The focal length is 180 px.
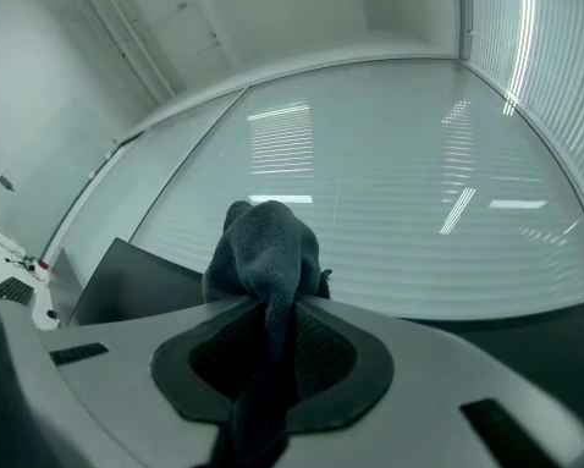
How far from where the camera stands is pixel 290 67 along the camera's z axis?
90.0cm

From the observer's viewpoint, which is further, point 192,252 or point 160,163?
point 160,163

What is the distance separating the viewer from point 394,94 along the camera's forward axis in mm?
520

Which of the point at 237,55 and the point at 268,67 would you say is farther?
the point at 237,55

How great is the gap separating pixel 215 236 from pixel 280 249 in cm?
38.1

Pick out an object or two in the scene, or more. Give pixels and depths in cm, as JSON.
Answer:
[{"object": "cloth", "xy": [265, 248], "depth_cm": 10.4}]

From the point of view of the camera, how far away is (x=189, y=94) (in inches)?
59.82

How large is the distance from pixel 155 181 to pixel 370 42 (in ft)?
5.591

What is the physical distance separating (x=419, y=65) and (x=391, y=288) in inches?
42.45

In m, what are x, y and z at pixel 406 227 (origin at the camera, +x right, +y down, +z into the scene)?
(0.214, -0.006, 0.320)

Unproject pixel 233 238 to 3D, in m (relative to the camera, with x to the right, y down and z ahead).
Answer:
(-0.034, 0.003, 0.107)

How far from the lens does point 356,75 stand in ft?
2.216

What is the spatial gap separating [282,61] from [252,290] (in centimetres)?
167.4

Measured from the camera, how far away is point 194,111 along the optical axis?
1102 mm

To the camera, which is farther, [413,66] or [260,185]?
[413,66]

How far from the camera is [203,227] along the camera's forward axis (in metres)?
0.463

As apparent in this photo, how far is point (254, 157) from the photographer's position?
0.550 m

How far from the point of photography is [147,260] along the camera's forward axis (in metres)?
0.178
